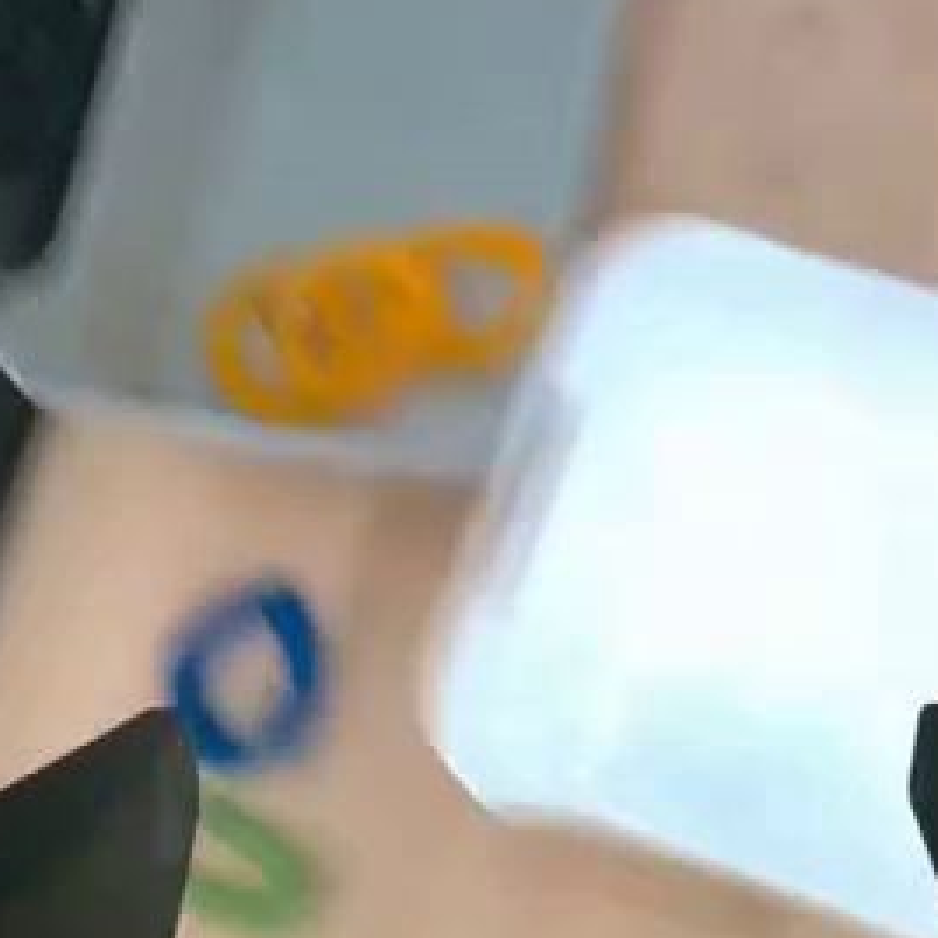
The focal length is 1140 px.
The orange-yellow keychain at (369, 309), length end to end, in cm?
10.4 centimetres

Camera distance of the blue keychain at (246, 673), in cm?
32.7 centimetres

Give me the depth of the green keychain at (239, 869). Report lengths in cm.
31.7 centimetres

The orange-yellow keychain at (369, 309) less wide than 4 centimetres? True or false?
False

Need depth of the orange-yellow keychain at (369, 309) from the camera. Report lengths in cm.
33.5 centimetres

